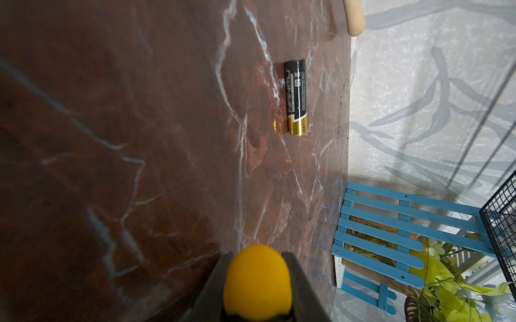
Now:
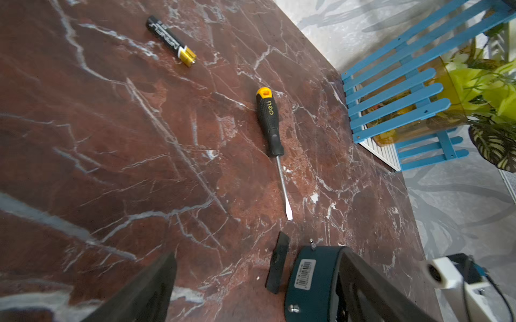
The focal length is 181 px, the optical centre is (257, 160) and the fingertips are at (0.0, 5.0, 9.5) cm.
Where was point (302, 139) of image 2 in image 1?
[313, 244]
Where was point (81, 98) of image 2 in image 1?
[188, 119]
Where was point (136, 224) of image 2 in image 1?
out of view
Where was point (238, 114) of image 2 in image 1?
[294, 203]
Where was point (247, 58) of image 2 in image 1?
[322, 140]
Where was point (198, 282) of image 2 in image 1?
out of view
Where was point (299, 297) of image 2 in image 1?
out of view
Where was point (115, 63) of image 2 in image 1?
[246, 86]
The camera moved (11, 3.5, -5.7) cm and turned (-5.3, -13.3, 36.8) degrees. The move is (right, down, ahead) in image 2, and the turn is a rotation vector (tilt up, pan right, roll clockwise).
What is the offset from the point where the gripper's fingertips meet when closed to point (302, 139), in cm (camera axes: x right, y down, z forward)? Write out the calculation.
In image 1: (313, 244)
Lens distortion: small
Without the rotation = (313, 244) rotated by (5.3, 13.3, -36.8) degrees = (399, 167)
Parallax in x = 399 - 302 = 97 px
Pixels from centre = 399 - 257 = 142 px
Depth = (focal length * move right - pixels from centre * move ahead) / parallax = (181 * 11 - 142 * (-5.7)) / 97 = (1991 - (-809.4)) / 97 = 2800.4 / 97 = 28.9 cm
Right of the camera: about 7.3 cm
Down from the camera: about -3.1 cm
From the fingertips = (right, down, depth) - fingertips = (7.3, -3.1, 28.9) - (0.0, 5.0, 9.5) = (7.3, -8.1, 19.4) cm
If I closed now, would that point be between the fingertips? no
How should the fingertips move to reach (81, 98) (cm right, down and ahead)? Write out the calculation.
In image 1: (188, 119)
Lens distortion: small
Without the rotation = (188, 119) rotated by (5.3, 13.3, -36.8) degrees = (215, 140)
Parallax in x = 215 - 81 = 134 px
Pixels from centre = 215 - 257 = -42 px
Depth = (focal length * move right - pixels from centre * move ahead) / parallax = (181 * 11 - (-42) * (-5.7)) / 134 = (1991 - 239.4) / 134 = 1751.6 / 134 = 13.1 cm
Right of the camera: about -12.8 cm
Down from the camera: about -4.2 cm
From the fingertips = (right, down, depth) - fingertips = (-12.8, -4.2, 13.1) - (0.0, 5.0, 9.5) = (-12.8, -9.2, 3.6) cm
If I closed now, would that point be between the fingertips? no
